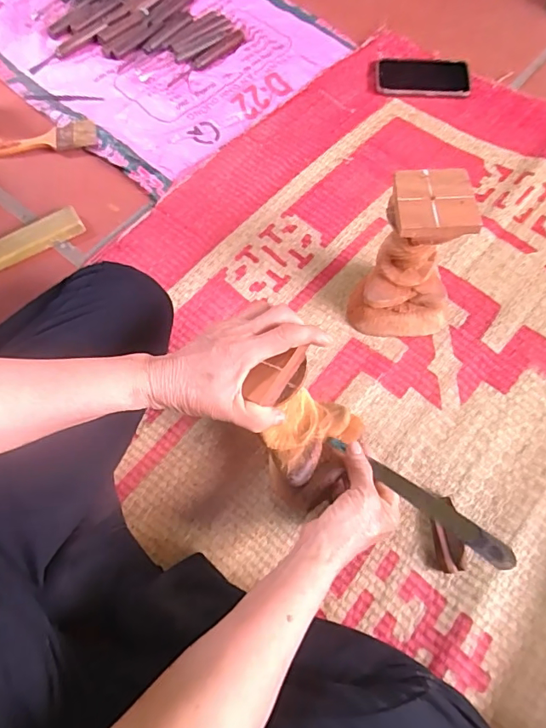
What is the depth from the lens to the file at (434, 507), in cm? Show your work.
Edge pixels: (370, 458), (515, 566)
Actual span parallel to the image plane ≈ 17.3 cm
Span in pixels = sqrt((515 - 370)^2 + (566 - 458)^2) = 181 px
Focal length ≈ 480 px
Depth = focal length * actual span / span in pixels = 480 * 17.3 / 181 = 45.9 cm
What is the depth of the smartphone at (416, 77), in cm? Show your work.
Edge pixels: (374, 76), (469, 79)
Actual span parallel to the image plane ≈ 15.6 cm
Span in pixels = sqrt((469 - 374)^2 + (79 - 76)^2) = 95 px
Depth = focal length * actual span / span in pixels = 480 * 15.6 / 95 = 78.8 cm
